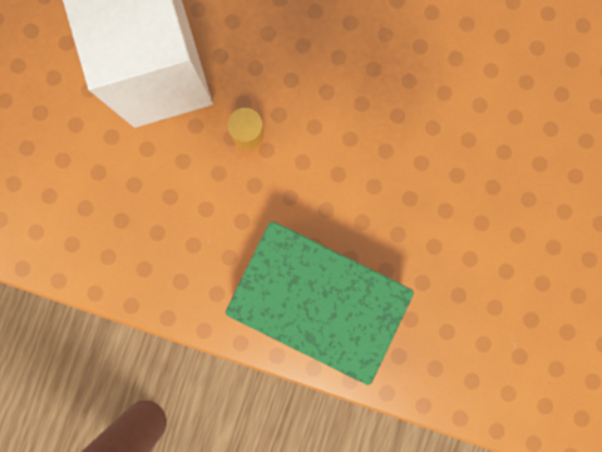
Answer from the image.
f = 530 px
Operator: Could you estimate how far the box at pixel column 139, row 57 is from the camera? In centimetres, please. Digits only.
Robot: 27.7
Operator: What is the depth separation between the point at column 295, row 284 and the point at column 544, row 114, the farther of the two? In centimetres, please. Digits only.
Robot: 5.0
Operator: Work out how far the cylinder at pixel column 246, row 128 is from the box at pixel column 139, row 57. In centimetres, please. Digits only.
Robot: 8.1
Operator: what is distance of the cylinder at pixel column 246, row 128 to the camera
In centimetres, please. Digits only.
Robot: 33.4
